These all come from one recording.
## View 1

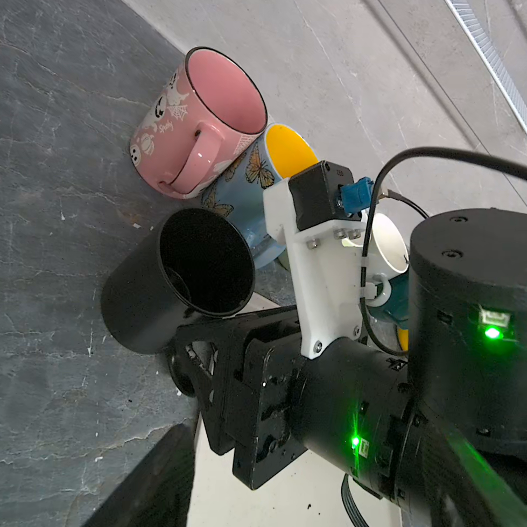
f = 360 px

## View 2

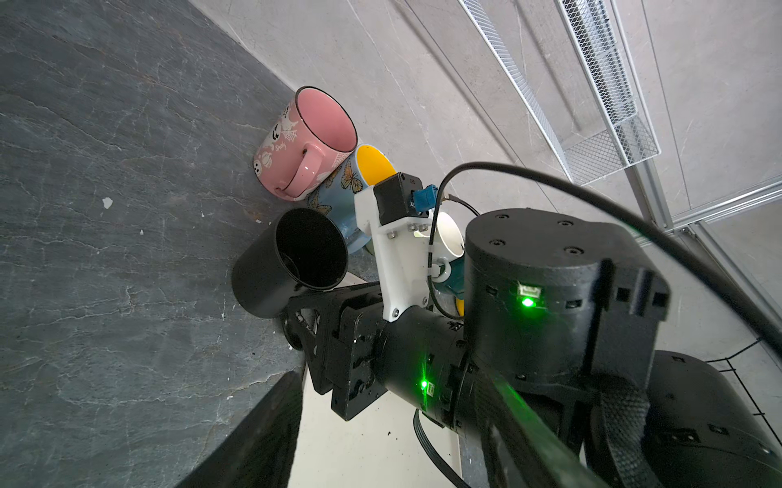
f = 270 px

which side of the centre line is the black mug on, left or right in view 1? left
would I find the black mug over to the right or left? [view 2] left
